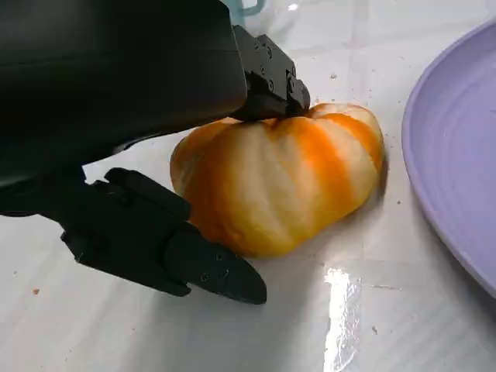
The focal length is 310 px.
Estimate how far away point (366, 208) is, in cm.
14.5
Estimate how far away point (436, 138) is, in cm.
14.4
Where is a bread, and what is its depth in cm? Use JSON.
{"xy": [284, 182], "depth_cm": 12.2}
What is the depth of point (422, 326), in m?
0.109
